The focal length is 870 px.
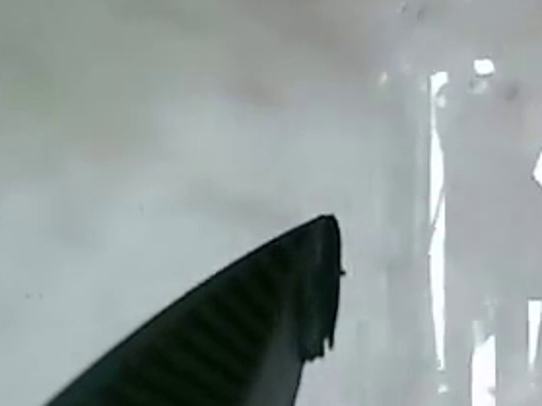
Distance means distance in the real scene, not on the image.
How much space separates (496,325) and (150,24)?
0.087 metres

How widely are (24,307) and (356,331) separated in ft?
0.198

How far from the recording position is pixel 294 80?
14.8cm

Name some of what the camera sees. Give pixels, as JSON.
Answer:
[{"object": "uncapped clear bottle", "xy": [498, 123]}]

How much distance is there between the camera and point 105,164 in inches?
6.08

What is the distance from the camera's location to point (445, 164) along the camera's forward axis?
158mm

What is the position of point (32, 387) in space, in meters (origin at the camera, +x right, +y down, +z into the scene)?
(-0.043, 0.033, 0.175)

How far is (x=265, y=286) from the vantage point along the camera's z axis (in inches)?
4.66

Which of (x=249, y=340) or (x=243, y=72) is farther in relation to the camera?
(x=243, y=72)

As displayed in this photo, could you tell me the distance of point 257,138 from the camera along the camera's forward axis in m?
0.152

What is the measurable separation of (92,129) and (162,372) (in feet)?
0.198

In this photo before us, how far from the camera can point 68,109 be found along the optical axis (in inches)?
5.92

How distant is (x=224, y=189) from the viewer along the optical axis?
0.514 feet

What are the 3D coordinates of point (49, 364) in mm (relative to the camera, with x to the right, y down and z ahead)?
(-40, 29, 173)

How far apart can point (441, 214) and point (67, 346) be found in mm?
73

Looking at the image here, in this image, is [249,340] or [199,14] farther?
[199,14]

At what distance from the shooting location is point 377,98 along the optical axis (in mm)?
152
